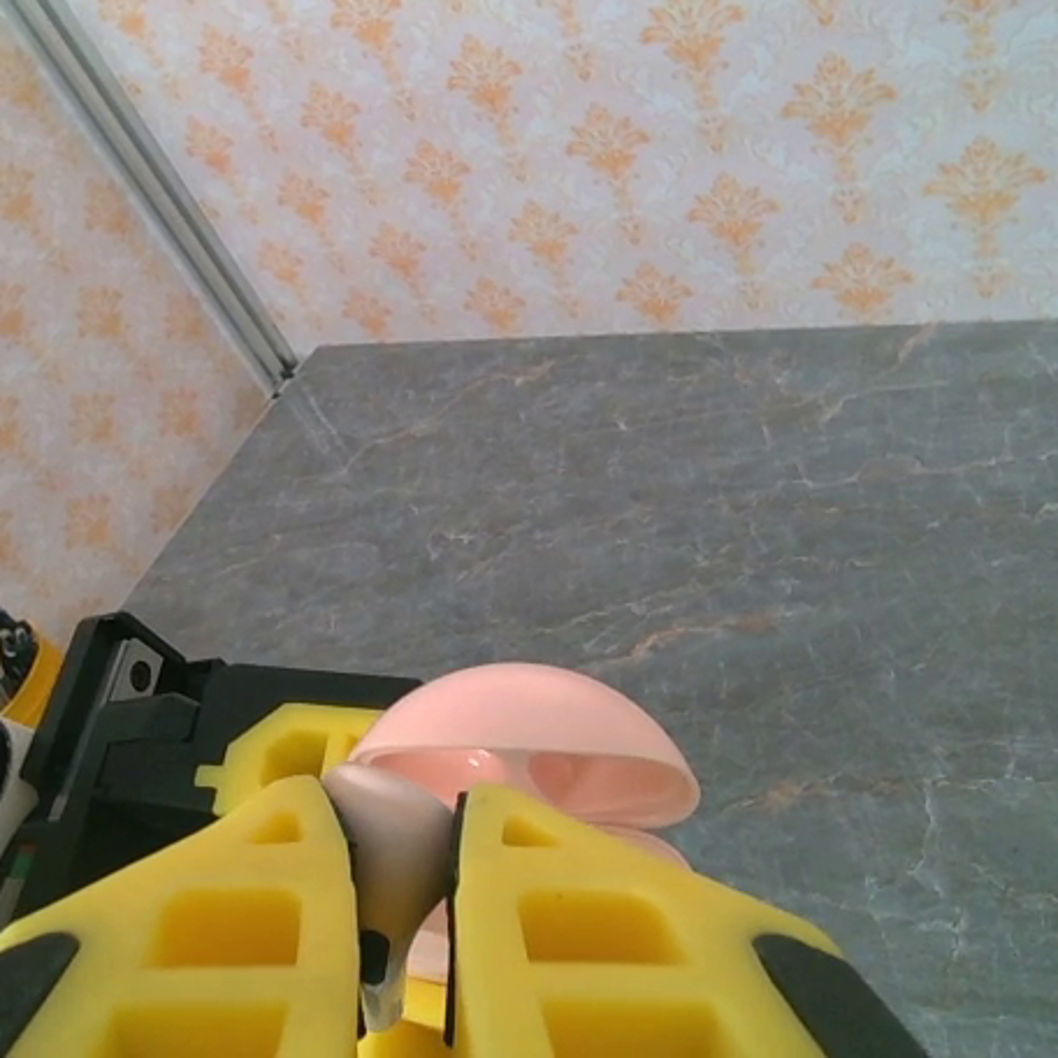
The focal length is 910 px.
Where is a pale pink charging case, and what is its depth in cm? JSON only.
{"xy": [555, 734], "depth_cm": 11.8}
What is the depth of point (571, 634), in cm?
54.1
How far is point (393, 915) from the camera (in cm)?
8.8
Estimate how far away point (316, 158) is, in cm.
74.2
